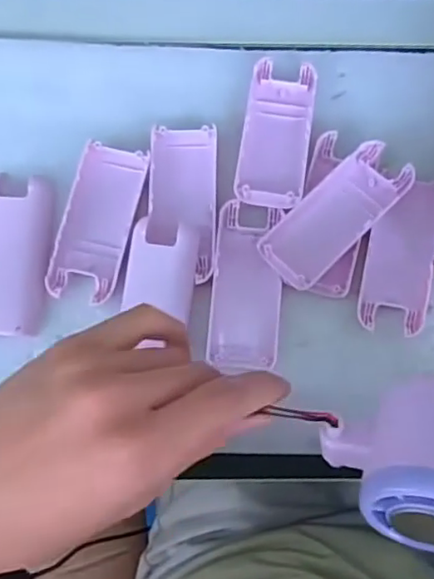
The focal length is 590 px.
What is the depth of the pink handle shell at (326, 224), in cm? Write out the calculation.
Endpoints: (286, 282), (411, 164)
Actual size ≈ 10.9 cm
Size in pixels = sqrt((411 - 286)^2 + (282 - 164)^2) = 172 px
Distance from the camera = focal length * actual size / size in pixels = 590 * 10.9 / 172 = 37.4 cm
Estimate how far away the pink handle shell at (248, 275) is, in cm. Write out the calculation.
Endpoints: (240, 201), (226, 371)
Actual size ≈ 10.9 cm
Size in pixels = sqrt((240 - 226)^2 + (371 - 201)^2) = 171 px
Distance from the camera = focal length * actual size / size in pixels = 590 * 10.9 / 171 = 37.6 cm
